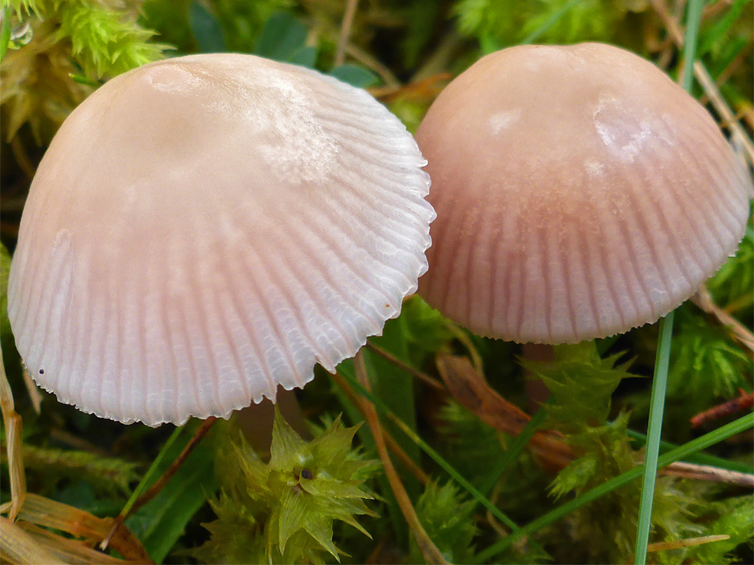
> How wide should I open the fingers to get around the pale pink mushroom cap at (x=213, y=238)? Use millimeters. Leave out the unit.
27
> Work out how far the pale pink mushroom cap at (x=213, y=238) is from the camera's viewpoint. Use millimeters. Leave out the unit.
55
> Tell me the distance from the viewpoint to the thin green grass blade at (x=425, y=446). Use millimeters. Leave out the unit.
70
